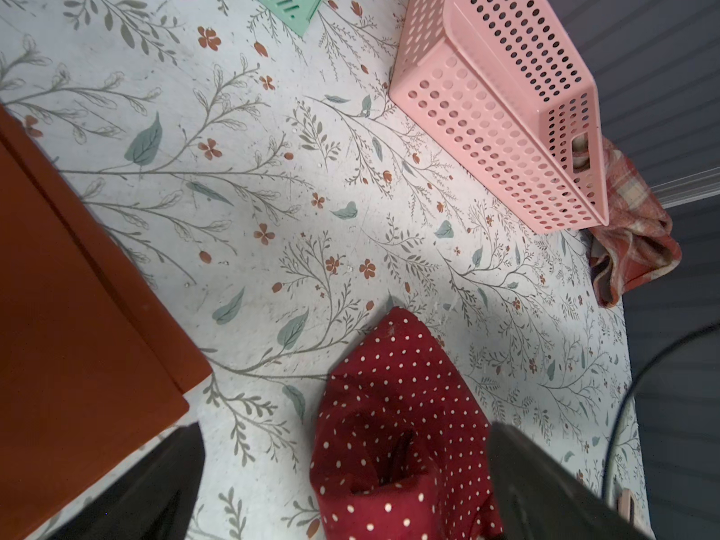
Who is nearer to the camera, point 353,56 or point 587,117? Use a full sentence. Between point 587,117 and point 353,56, the nearer to the camera turns out to be point 353,56.
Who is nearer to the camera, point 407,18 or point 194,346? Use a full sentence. Between point 194,346 and point 407,18, the nearer to the camera turns out to be point 194,346.
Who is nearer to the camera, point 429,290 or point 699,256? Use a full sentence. Between point 699,256 and point 429,290, the nearer to the camera turns out to be point 429,290.
